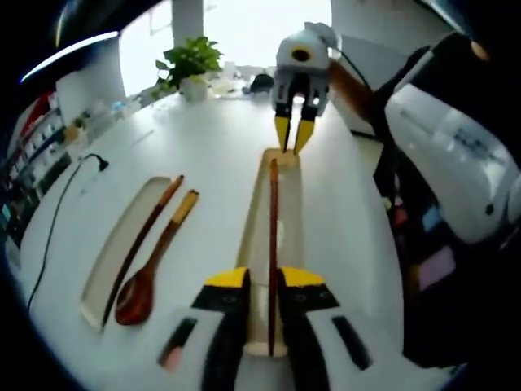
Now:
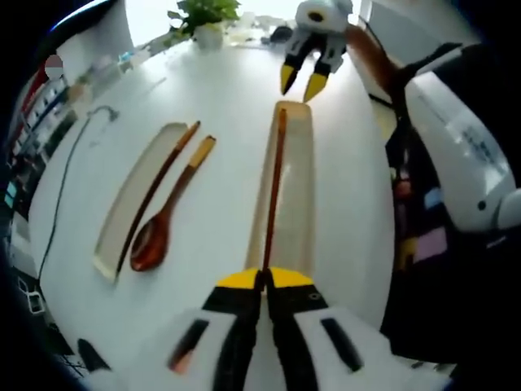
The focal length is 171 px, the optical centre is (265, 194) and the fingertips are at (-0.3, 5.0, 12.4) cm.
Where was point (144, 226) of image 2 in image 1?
[129, 281]
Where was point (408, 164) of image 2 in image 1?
[400, 189]
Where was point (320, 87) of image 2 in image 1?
[308, 134]
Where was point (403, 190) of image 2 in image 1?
[399, 217]
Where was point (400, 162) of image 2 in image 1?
[391, 190]
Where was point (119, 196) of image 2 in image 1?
[104, 249]
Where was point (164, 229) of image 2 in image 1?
[148, 284]
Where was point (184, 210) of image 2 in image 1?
[168, 265]
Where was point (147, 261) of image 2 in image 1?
[131, 317]
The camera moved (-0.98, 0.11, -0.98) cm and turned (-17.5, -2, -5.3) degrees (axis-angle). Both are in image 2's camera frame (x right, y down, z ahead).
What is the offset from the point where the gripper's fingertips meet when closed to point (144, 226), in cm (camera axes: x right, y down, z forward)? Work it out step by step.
In image 1: (129, 281)
Lens distortion: too large to triangulate
Estimated depth ≈ 14.2 cm
Right of the camera ≈ -12.5 cm
Down from the camera ≈ 3.4 cm
From the fingertips = (right, down, depth) − fingertips = (-12.5, 3.4, 14.2) − (-0.3, 5.0, 12.4) = (-12.2, -1.6, 1.8) cm
Between the fingers? no
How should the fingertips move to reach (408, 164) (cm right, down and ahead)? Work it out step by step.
In image 1: (400, 189)
Lens distortion: too large to triangulate
Estimated depth ≈ 17.4 cm
Right of the camera ≈ 19.9 cm
Down from the camera ≈ -4.2 cm
From the fingertips = (right, down, depth) − fingertips = (19.9, -4.2, 17.4) − (-0.3, 5.0, 12.4) = (20.2, -9.2, 5.0) cm
Between the fingers? no
